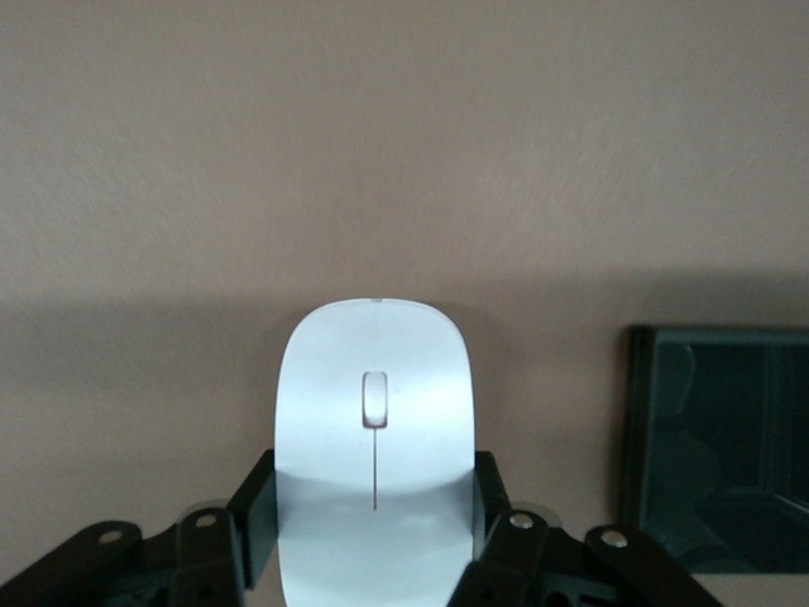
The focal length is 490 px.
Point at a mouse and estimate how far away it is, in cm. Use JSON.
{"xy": [374, 407], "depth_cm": 14.1}
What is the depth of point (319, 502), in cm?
14.0
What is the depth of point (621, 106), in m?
0.158
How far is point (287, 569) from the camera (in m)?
0.140
